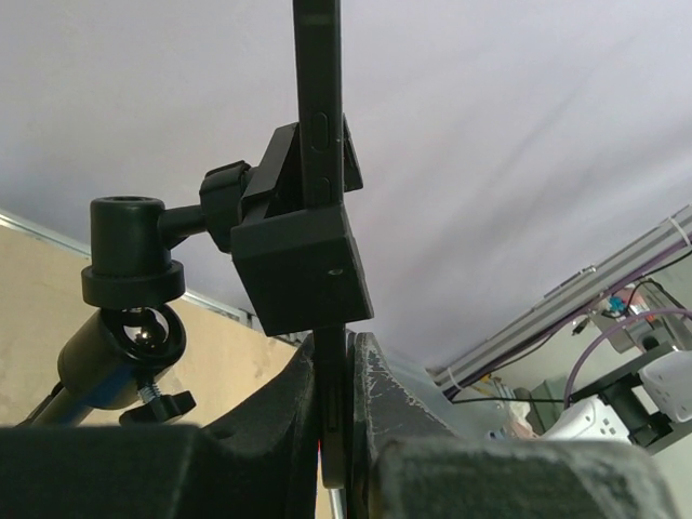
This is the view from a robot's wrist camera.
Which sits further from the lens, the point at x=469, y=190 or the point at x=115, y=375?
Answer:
the point at x=469, y=190
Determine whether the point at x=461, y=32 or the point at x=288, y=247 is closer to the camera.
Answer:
the point at x=288, y=247
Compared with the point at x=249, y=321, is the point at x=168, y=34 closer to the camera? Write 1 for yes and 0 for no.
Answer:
1
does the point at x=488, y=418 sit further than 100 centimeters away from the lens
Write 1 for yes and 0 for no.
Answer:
0
